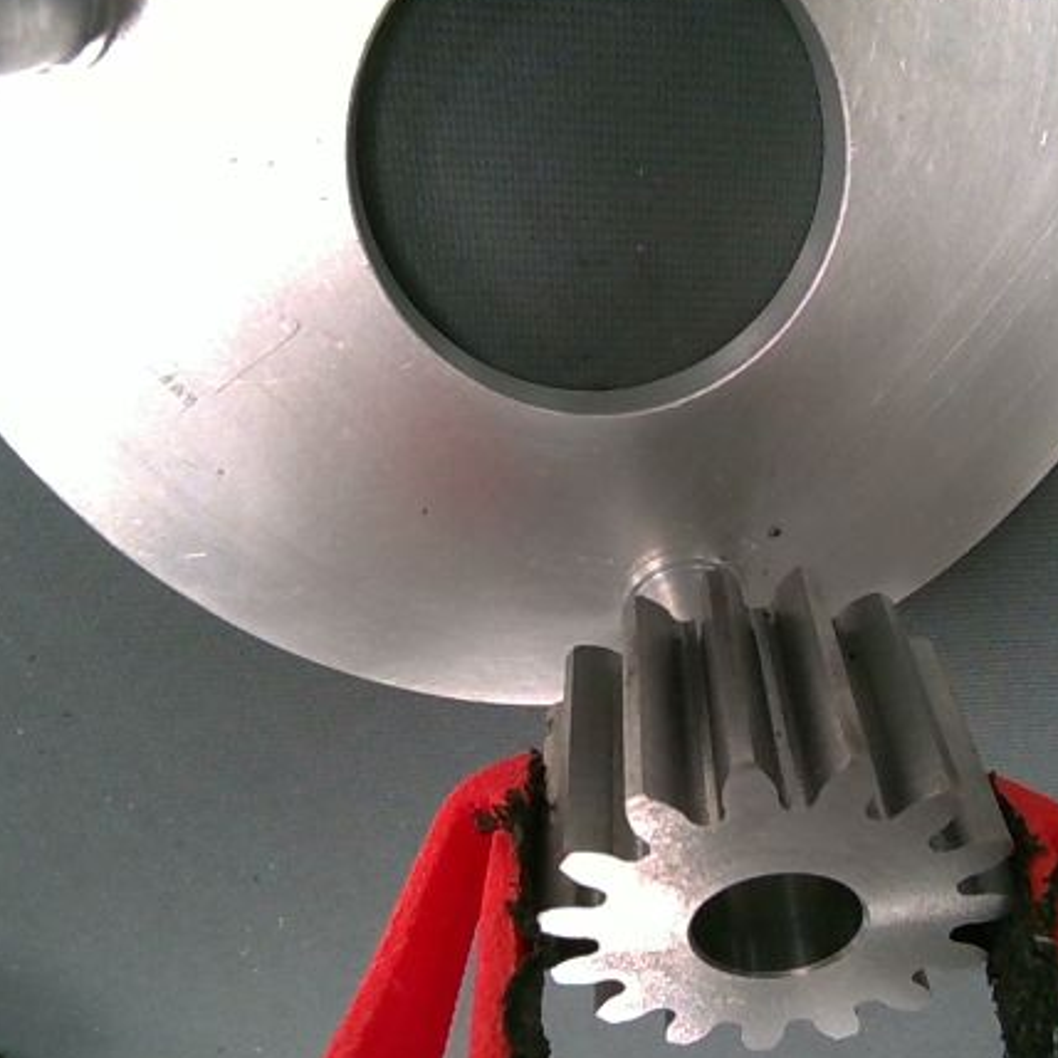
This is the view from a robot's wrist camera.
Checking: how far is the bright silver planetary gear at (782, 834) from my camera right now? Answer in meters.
0.075
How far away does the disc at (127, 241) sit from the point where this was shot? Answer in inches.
3.5
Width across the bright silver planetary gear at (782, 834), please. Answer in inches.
1.5
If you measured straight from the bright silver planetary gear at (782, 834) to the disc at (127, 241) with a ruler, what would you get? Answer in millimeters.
80
